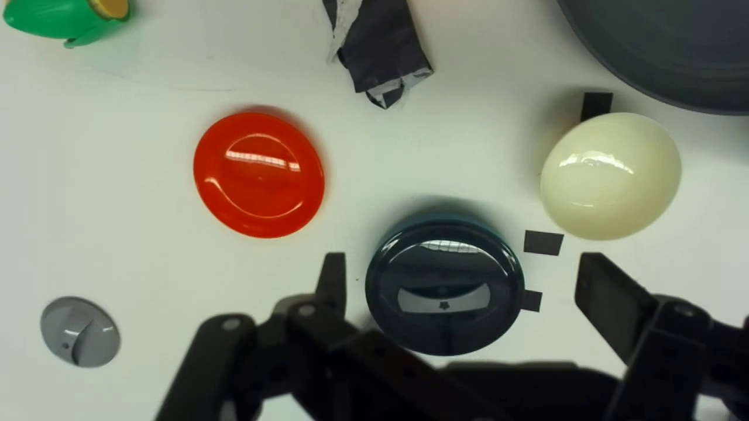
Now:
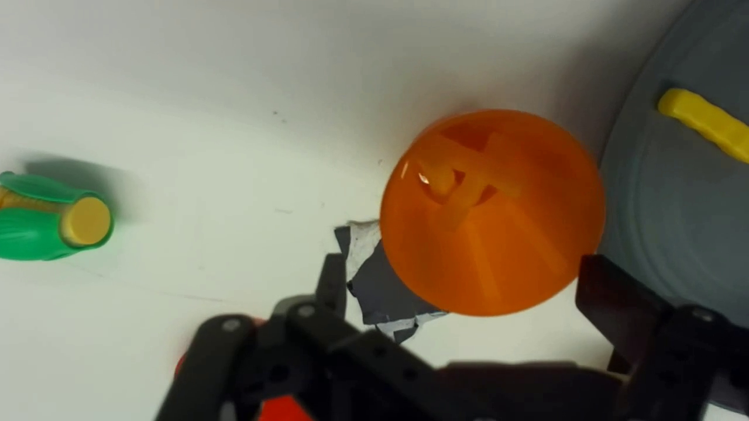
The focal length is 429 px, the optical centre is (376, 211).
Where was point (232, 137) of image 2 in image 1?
out of view
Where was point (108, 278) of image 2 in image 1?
[133, 80]
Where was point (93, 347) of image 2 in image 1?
[125, 158]
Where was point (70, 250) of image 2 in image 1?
[99, 21]
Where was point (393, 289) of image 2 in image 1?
[379, 50]
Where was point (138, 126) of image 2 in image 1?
out of view
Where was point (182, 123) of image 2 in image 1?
out of view
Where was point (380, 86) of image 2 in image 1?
out of view
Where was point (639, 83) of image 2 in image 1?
out of view
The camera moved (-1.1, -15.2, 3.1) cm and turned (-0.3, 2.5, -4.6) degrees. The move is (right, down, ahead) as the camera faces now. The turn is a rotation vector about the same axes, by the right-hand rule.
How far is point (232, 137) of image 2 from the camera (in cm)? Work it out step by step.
In image 1: out of view, so can't triangulate
Depth ≈ 22.8 cm
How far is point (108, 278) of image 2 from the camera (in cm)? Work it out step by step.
In image 1: (133, 80)
Lens distortion: small
With the camera's turn undone = (133, 80) rotated by (0.3, -2.5, 4.6) degrees = (119, 54)
Disparity in y = 54 − 278 = -224 px
Pixels from centre = 54 − 211 = -157 px
Depth = (focal length × move down − pixels from centre × move ahead) ÷ disparity = (429 × (-15.2) − (-157) × 3.1) ÷ (-224) = (-6520.8 − (-486.7)) ÷ (-224) = -6034.1 ÷ (-224) = 26.9 cm
